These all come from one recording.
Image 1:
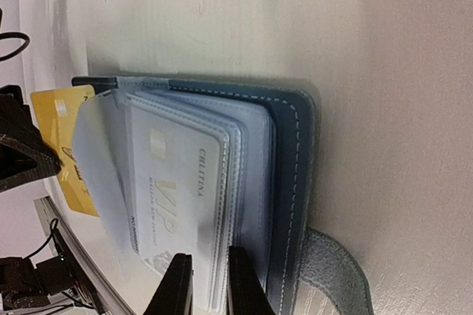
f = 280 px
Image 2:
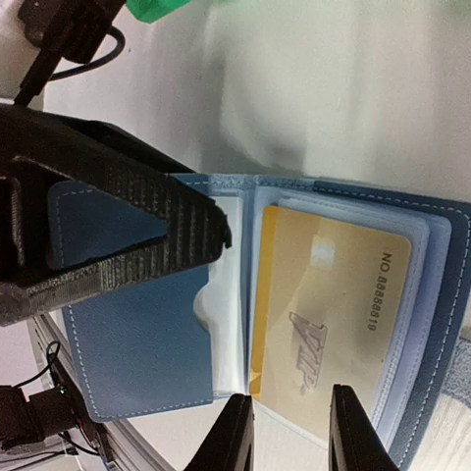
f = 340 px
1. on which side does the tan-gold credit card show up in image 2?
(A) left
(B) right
B
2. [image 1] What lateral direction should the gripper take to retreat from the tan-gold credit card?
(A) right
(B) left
A
